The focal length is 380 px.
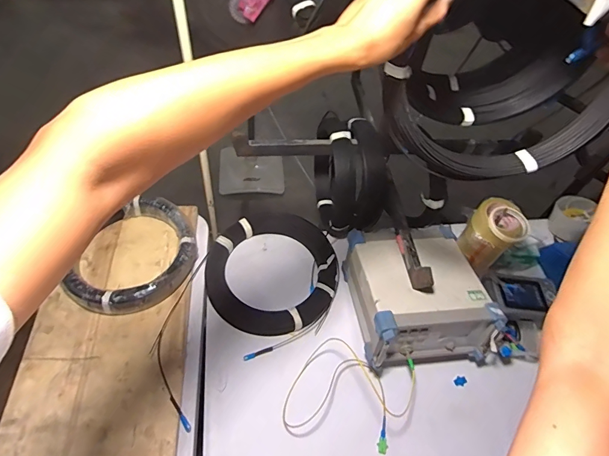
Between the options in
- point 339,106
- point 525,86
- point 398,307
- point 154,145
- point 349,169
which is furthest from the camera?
point 339,106

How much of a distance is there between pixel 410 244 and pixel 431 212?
0.636 ft

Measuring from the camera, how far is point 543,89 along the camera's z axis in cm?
56.9

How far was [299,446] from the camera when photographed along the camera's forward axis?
80.5 centimetres

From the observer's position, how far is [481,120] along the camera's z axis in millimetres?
594

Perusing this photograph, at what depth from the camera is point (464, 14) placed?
73.7 cm

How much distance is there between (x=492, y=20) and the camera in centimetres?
72.8

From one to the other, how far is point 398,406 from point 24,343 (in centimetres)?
83.8

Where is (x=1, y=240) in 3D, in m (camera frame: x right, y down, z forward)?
(-0.172, 0.007, 0.214)

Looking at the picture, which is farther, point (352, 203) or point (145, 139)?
point (352, 203)

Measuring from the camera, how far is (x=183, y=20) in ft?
2.27

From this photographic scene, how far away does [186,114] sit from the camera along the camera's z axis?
0.27 m

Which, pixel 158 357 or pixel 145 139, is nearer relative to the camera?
pixel 145 139

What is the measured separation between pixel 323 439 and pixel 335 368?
0.14 m

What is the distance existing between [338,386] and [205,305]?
0.36 metres

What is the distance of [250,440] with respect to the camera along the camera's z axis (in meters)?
0.81

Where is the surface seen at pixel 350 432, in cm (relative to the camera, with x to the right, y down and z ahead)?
(9.6, 42.8, 82.6)

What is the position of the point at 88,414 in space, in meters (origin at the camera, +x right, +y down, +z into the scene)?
(-0.434, 0.374, 0.780)

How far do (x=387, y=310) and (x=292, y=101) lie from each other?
2.23 m

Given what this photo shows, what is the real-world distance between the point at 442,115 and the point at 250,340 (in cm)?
63.9

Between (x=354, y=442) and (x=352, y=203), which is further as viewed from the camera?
(x=352, y=203)

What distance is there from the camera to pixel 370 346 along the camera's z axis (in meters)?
0.84

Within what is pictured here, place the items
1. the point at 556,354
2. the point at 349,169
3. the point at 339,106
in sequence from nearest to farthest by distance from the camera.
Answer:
1. the point at 556,354
2. the point at 349,169
3. the point at 339,106
